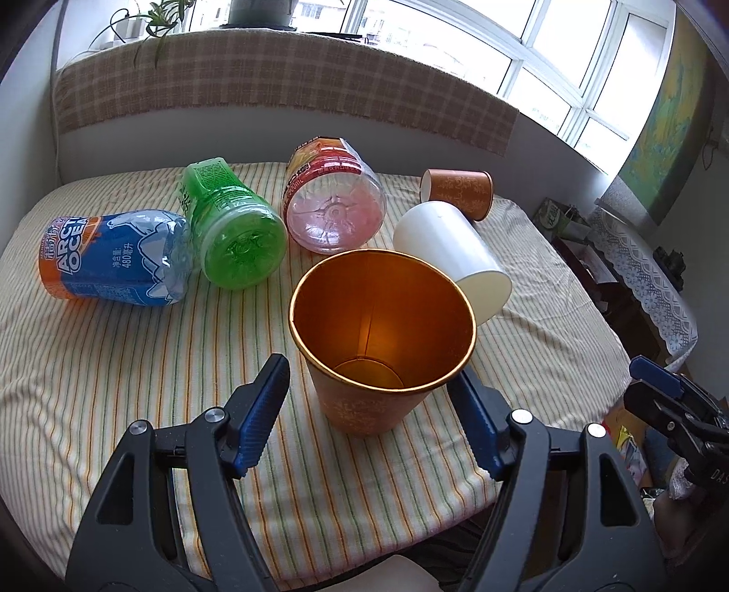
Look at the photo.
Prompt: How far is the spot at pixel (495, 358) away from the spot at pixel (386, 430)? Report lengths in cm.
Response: 12.2 cm

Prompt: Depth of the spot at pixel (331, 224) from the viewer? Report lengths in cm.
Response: 22.1 cm

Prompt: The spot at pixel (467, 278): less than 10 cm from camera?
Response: no

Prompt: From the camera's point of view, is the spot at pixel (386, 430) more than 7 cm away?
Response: yes

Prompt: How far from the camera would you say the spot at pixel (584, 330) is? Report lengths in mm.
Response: 283 mm

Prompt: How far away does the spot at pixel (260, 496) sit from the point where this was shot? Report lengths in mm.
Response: 107 mm

